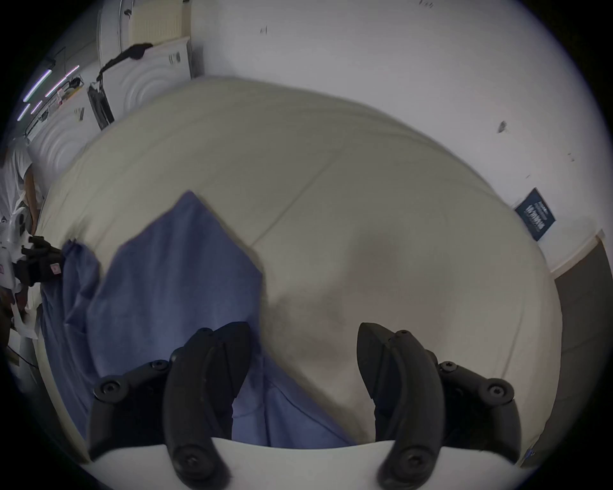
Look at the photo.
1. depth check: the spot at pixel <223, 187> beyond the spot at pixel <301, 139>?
no
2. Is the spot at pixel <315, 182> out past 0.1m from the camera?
yes
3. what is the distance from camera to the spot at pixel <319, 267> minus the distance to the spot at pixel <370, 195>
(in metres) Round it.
about -0.05m
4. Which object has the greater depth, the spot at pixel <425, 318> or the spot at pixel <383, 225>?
the spot at pixel <383, 225>
